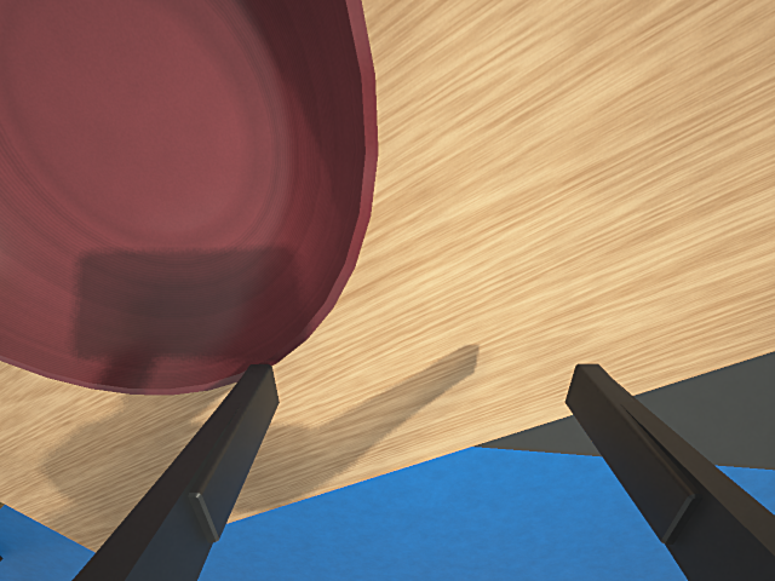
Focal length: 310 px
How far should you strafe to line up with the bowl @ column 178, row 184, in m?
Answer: Estimate: 0.089 m to the left.
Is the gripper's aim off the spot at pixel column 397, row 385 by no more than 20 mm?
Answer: No
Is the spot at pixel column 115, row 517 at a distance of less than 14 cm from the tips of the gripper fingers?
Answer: No
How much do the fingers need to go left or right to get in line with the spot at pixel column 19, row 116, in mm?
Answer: Something like 138 mm to the left.
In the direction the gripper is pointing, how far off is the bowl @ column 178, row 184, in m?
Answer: Estimated 0.038 m.
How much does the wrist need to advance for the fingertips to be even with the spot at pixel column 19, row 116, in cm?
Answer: The spot at pixel column 19, row 116: 3.9 cm.
